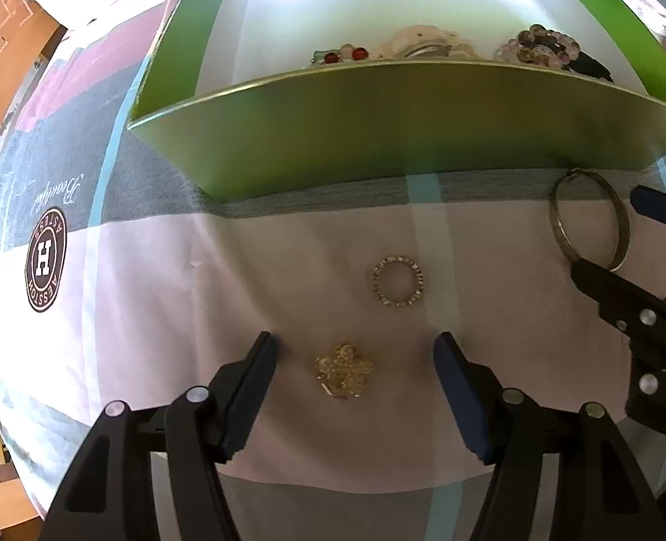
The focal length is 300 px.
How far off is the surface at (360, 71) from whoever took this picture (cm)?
6.4 centimeters
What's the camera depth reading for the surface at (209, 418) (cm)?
7.1 centimeters
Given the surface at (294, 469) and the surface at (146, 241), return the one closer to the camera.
the surface at (294, 469)
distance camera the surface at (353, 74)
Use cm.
6.5 centimeters
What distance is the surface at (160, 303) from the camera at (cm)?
13.4 centimeters
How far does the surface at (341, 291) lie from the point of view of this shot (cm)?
12.6 centimeters
